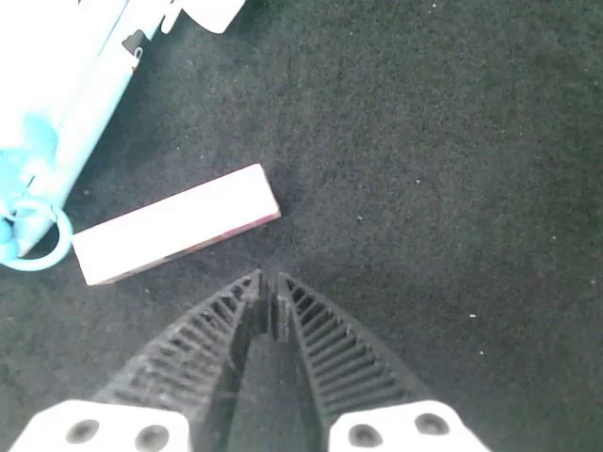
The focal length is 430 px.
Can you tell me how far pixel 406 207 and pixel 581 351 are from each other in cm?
8.6

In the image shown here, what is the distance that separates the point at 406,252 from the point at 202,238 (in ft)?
0.259

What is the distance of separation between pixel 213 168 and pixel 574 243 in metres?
0.144

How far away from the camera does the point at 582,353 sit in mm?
163

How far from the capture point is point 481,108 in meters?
0.170

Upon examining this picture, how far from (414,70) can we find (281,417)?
0.148m

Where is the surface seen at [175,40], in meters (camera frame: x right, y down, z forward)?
(-0.050, -0.075, 0.178)

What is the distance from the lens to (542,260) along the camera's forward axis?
166 millimetres

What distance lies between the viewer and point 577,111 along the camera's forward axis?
0.168 metres

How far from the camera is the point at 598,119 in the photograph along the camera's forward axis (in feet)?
0.550

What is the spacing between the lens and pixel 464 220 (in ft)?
0.551

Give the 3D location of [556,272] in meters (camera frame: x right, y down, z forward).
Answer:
(0.100, 0.020, 0.165)

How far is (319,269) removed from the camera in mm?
170

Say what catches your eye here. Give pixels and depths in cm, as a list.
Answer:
- pink eraser [174,235]: 15.8 cm

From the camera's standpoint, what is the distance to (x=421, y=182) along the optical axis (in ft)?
0.557
